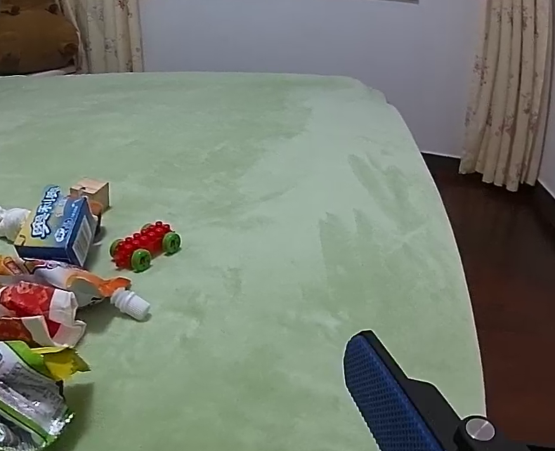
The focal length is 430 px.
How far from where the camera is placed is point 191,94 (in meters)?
1.19

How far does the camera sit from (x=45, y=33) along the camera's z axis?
6.537 ft

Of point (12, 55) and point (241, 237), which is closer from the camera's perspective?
point (241, 237)

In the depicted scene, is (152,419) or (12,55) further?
(12,55)

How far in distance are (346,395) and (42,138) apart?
0.80 m

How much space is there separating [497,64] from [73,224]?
2.22m

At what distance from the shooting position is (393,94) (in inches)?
86.24

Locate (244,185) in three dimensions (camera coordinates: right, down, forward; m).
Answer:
(-0.043, -0.053, 0.567)

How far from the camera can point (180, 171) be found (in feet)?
2.00

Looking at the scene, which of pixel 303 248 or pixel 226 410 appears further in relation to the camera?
pixel 303 248

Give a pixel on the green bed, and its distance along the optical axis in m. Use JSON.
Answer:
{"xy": [237, 171], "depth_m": 0.611}

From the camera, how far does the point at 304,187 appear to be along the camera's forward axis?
56.5 centimetres

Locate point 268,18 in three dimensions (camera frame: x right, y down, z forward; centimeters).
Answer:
(0.0, -109.8, 213.7)

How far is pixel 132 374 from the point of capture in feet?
0.83

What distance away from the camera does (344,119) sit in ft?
3.10

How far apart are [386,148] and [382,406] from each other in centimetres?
70.7

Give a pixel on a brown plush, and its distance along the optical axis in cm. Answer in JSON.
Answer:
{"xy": [29, 23], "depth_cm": 194.6}

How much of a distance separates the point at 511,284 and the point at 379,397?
154.3cm

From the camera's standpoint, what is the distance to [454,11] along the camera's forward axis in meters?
1.93
